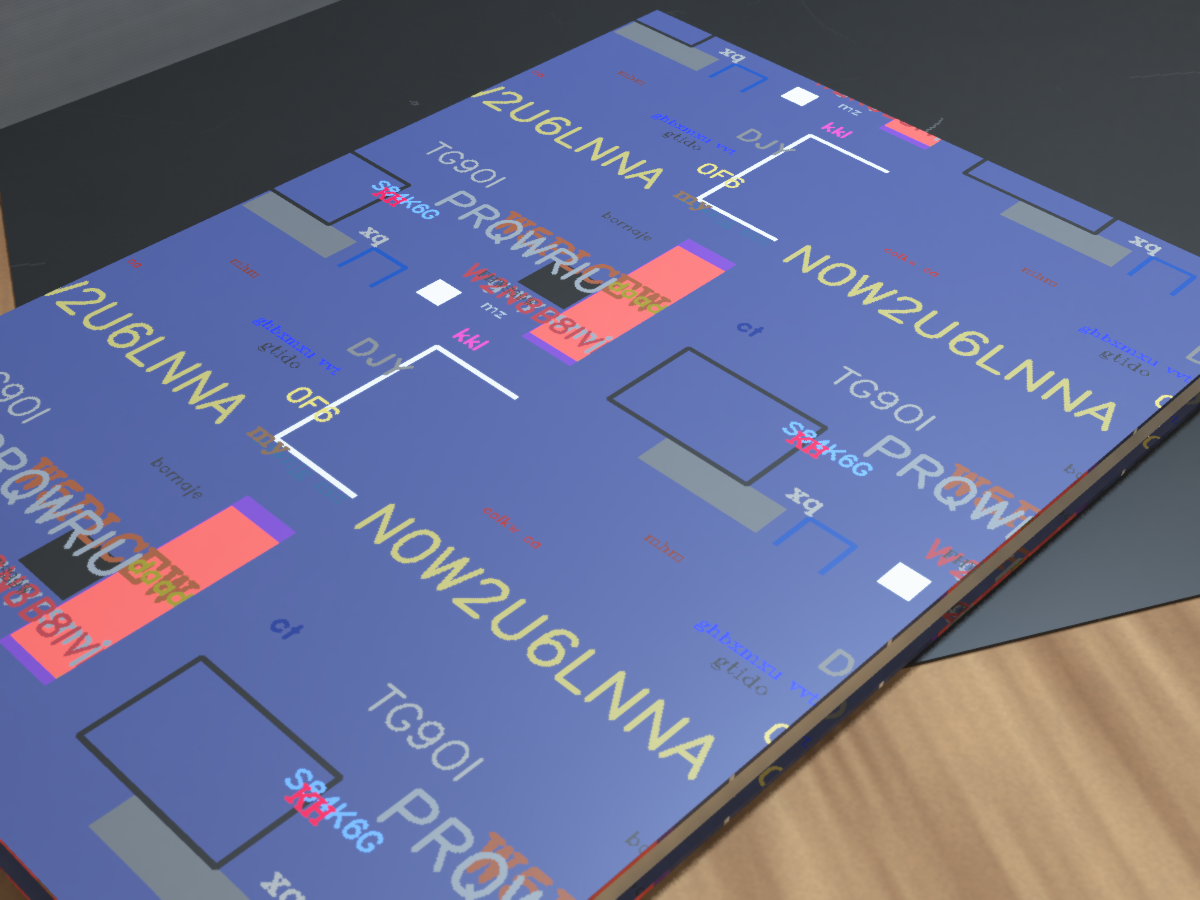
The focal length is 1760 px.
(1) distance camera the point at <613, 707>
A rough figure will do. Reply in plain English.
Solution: The camera sees the point at <613, 707> at a depth of 0.21 m.
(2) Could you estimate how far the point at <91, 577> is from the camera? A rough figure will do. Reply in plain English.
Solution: The camera sees the point at <91, 577> at a depth of 0.23 m.
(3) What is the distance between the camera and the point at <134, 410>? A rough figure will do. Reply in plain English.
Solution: Relative to the camera, the point at <134, 410> sits at a depth of 0.25 m.
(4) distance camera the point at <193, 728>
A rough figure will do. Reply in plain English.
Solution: The point at <193, 728> appears at a camera distance of 0.21 m.
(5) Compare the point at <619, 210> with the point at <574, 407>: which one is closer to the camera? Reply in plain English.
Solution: Between the point at <619, 210> and the point at <574, 407>, the one closer to the camera is the point at <574, 407>.
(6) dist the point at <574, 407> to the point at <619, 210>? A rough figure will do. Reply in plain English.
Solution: Taking depth into account, the point at <574, 407> and the point at <619, 210> are 0.05 m apart.
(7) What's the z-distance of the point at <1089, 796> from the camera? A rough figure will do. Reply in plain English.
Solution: The point at <1089, 796> lies at roughly 0.22 m from the camera.
